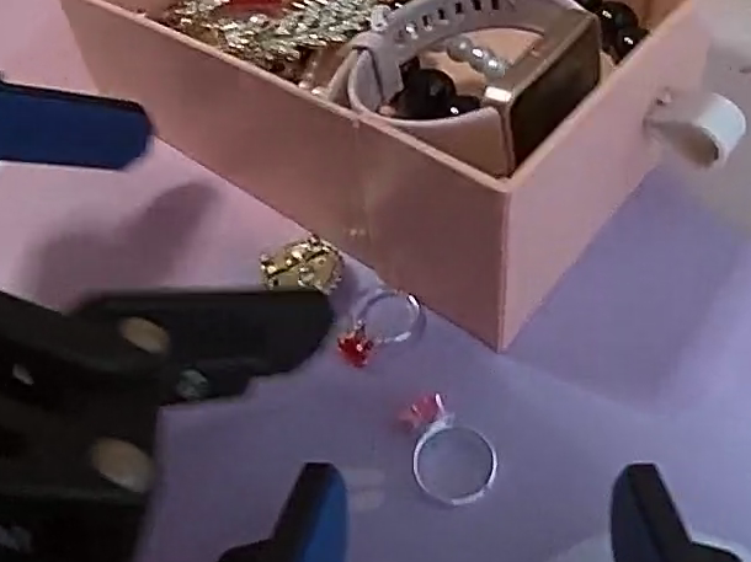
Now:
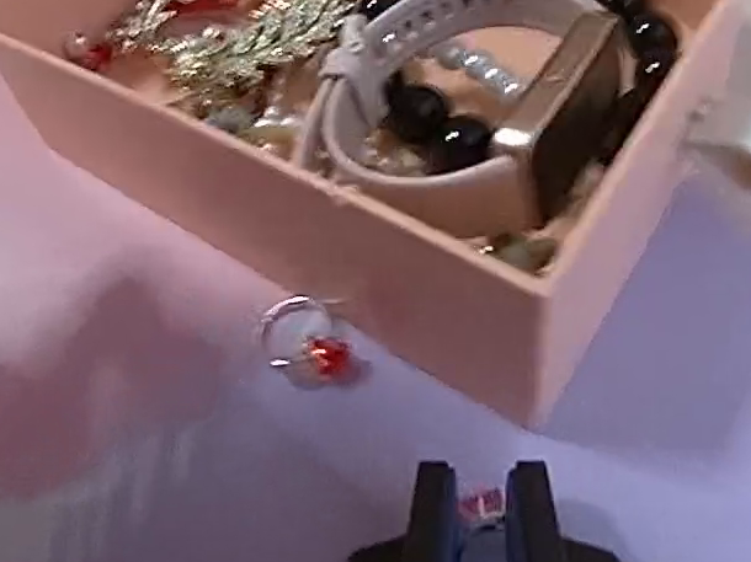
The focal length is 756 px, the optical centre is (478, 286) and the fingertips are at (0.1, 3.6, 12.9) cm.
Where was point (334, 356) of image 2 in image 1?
[333, 265]
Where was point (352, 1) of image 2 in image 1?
[381, 2]
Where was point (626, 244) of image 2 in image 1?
[592, 198]
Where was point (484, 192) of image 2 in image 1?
[468, 133]
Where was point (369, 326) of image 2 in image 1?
[367, 253]
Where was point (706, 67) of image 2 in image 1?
[669, 61]
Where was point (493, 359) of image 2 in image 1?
[467, 281]
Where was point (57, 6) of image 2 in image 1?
out of view
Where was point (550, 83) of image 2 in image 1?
[533, 57]
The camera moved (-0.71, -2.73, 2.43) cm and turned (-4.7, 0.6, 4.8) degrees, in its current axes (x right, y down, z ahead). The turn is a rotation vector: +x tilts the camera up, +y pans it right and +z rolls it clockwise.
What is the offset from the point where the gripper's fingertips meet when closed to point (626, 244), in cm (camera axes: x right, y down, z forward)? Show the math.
Match in image 1: (592, 198)
Lens distortion: small
Without the rotation = (592, 198) rotated by (4.7, -0.6, -4.8) degrees = (575, 126)
Disparity in y = 126 - 244 = -118 px
Pixels from centre = 126 - 286 = -160 px
Depth = (focal length · move down - pixels from centre · move ahead) / disparity = (756 · (-2.73) - (-160) · 2.43) / (-118) = (-2063.88 - (-388.8)) / (-118) = -1675.08 / (-118) = 14.2 cm
Right of the camera = (x - centre x) · depth / focal length = (626 - 478) · 14.2 / 756 = 2.8 cm
Down from the camera = (y - centre y) · depth / focal length = (244 - 286) · 14.2 / 756 = -0.8 cm
From the fingertips = (right, down, depth) - fingertips = (2.8, -0.8, 14.2) - (0.1, 3.6, 12.9) = (2.7, -4.4, 1.3) cm
Between the fingers? no
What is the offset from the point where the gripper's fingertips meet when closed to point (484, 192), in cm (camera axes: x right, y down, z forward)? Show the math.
Match in image 1: (468, 133)
Lens distortion: small
Without the rotation = (468, 133) rotated by (4.7, -0.6, -4.8) degrees = (444, 69)
Disparity in y = 69 - 192 = -123 px
Pixels from centre = 69 - 286 = -217 px
Depth = (focal length · move down - pixels from centre · move ahead) / disparity = (756 · (-2.73) - (-217) · 2.43) / (-123) = (-2063.88 - (-527.31)) / (-123) = -1536.57 / (-123) = 12.5 cm
Right of the camera = (x - centre x) · depth / focal length = (484 - 478) · 12.5 / 756 = 0.1 cm
Down from the camera = (y - centre y) · depth / focal length = (192 - 286) · 12.5 / 756 = -1.6 cm
From the fingertips = (right, down, depth) - fingertips = (0.1, -1.6, 12.5) - (0.1, 3.6, 12.9) = (0.0, -5.2, -0.4) cm
Between the fingers? no
